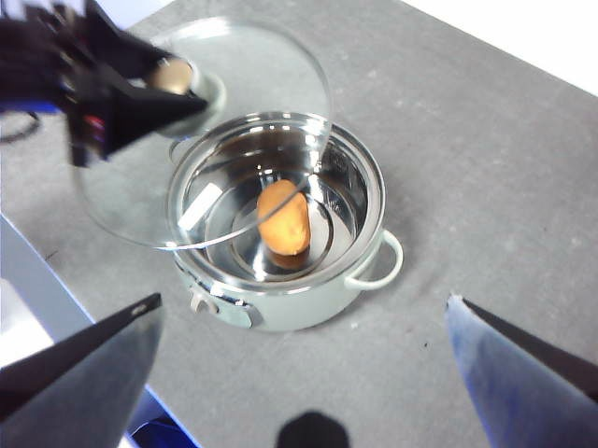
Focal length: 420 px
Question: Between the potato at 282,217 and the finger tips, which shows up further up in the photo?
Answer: In the photo, the potato at 282,217 appears further up.

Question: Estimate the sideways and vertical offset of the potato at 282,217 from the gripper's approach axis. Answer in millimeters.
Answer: Shift 26 mm to the left and 92 mm down.

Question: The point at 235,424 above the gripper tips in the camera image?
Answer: No.

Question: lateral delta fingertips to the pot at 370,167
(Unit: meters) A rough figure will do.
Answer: 0.07 m to the right or so.

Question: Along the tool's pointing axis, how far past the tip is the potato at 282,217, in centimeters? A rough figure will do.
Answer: Estimated 33 cm.

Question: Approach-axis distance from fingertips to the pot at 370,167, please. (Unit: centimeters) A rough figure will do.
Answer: That'd be 34 cm.

